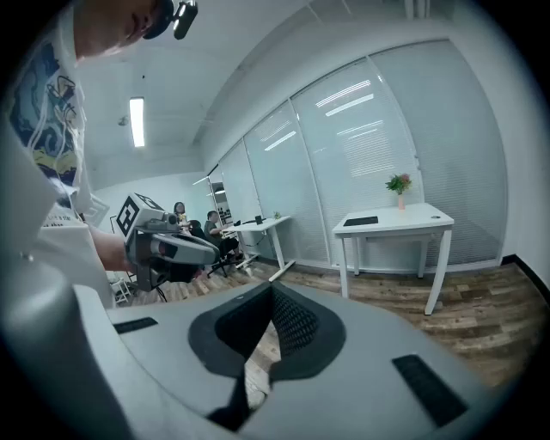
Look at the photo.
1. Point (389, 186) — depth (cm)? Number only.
94
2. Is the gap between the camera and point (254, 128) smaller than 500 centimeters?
yes
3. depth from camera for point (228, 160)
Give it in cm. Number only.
292
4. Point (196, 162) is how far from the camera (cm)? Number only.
375
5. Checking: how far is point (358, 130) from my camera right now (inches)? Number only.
43
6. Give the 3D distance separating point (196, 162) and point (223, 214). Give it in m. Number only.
1.97
